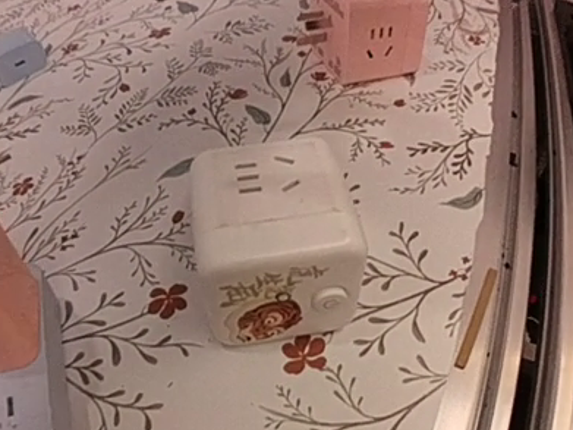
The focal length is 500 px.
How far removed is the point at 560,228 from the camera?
23.9 centimetres

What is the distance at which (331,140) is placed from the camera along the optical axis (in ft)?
0.92

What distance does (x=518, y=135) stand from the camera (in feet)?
1.02

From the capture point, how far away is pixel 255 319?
178 millimetres

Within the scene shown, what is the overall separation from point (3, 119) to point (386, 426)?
0.30 m

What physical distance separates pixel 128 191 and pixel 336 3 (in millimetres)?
166

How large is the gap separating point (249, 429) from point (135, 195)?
5.36 inches

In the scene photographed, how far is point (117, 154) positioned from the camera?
0.27 meters

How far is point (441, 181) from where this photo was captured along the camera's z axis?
0.26m

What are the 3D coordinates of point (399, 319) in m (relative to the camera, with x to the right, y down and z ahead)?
(0.047, 0.043, 0.202)

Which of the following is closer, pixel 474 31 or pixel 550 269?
pixel 550 269

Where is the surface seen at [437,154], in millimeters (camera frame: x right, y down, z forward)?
(85, -34, 272)

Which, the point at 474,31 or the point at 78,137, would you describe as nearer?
the point at 78,137

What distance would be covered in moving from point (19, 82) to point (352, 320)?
30.3cm

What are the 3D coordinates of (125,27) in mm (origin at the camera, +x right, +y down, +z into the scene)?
(-134, -159, 386)

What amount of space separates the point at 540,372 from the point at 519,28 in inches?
14.22

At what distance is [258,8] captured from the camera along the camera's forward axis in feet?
1.31

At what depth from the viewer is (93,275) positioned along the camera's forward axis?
0.22 metres

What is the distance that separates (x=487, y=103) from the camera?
308 millimetres

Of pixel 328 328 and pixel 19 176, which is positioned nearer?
pixel 328 328

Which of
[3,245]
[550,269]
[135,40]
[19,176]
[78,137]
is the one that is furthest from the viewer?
[135,40]

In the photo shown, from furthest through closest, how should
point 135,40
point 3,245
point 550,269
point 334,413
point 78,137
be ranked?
point 135,40 > point 78,137 > point 550,269 > point 334,413 > point 3,245

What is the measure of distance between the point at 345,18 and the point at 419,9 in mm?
50
